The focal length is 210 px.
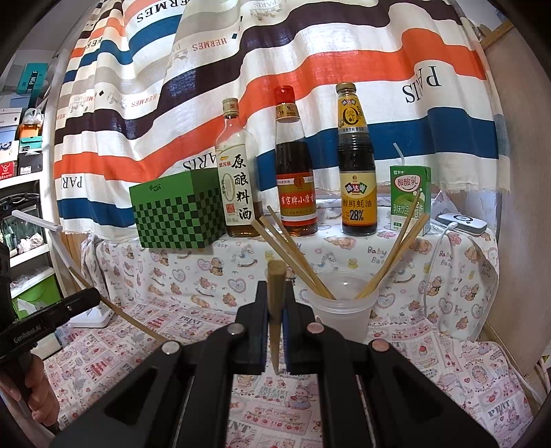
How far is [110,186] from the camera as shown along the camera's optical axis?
15.55 inches

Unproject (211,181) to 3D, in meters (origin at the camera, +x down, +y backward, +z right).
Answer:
(-0.091, -0.357, -0.111)

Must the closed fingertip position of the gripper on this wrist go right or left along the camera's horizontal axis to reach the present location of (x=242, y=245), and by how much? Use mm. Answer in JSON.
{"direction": "left", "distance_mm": 53}

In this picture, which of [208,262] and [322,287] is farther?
[208,262]

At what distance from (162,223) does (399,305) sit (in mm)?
447

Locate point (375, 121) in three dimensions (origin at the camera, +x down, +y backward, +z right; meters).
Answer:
(-0.187, -0.288, 0.171)

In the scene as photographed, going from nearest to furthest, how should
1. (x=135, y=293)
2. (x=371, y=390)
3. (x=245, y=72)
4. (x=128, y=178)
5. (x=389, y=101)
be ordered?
(x=371, y=390) → (x=389, y=101) → (x=245, y=72) → (x=128, y=178) → (x=135, y=293)

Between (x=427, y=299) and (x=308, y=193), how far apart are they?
0.925 feet

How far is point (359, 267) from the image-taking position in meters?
0.301

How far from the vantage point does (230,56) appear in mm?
336

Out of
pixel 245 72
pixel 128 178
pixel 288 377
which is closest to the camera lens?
pixel 288 377

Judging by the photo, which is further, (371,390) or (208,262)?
(208,262)

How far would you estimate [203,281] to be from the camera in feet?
1.280

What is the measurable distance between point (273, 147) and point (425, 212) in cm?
27.3

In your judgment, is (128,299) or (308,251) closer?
(308,251)

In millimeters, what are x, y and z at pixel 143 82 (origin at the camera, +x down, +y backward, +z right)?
(-403, -376, -353)

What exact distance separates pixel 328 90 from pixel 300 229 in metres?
0.240

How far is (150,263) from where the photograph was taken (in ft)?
1.356

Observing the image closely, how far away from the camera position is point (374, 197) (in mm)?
290

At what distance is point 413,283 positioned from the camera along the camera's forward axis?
283 mm

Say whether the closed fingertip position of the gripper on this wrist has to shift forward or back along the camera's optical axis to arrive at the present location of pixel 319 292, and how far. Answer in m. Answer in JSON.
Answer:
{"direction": "forward", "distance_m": 0.128}

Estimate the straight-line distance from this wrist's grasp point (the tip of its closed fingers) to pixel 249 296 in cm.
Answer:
26.0

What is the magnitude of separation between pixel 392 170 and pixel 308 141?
15.0 centimetres

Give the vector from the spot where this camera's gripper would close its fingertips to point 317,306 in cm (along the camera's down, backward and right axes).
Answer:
(5.2, -11.1, 5.2)

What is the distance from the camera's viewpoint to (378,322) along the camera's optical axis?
0.306m

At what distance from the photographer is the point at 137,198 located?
0.349m

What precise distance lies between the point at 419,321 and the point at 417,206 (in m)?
0.191
